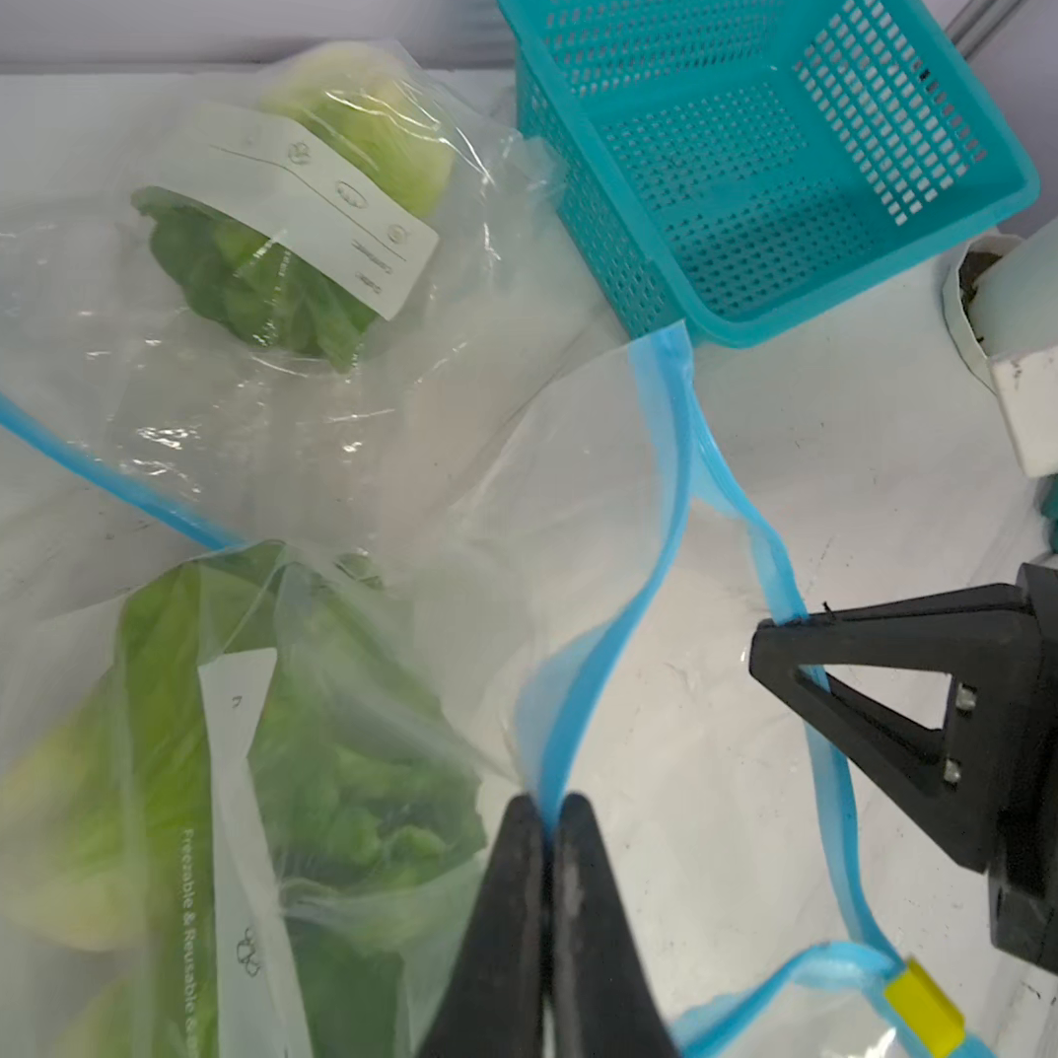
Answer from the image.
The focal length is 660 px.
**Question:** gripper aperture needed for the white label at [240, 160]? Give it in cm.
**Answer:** approximately 5.0 centimetres

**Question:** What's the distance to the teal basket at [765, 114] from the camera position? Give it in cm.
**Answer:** approximately 57.4 centimetres

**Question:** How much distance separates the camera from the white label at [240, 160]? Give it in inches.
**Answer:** approximately 12.3 inches

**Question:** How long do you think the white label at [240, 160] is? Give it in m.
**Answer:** approximately 0.136 metres

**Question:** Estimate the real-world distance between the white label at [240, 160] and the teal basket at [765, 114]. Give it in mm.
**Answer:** approximately 445 millimetres

